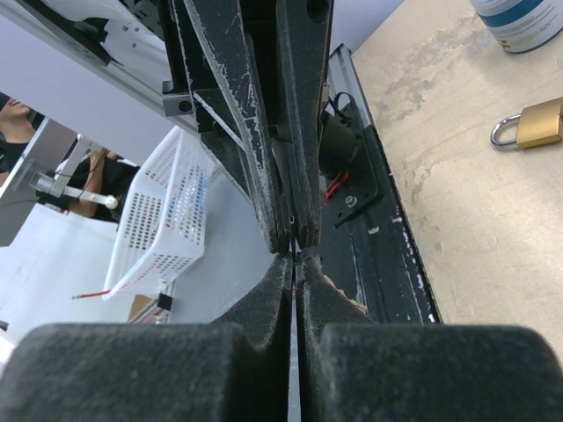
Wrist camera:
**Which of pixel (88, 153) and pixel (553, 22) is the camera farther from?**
pixel (88, 153)

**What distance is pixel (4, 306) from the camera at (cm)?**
224.8cm

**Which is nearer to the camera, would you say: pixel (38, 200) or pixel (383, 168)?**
pixel (383, 168)

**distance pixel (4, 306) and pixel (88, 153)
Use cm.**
169.6cm

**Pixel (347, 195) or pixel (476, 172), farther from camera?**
pixel (347, 195)

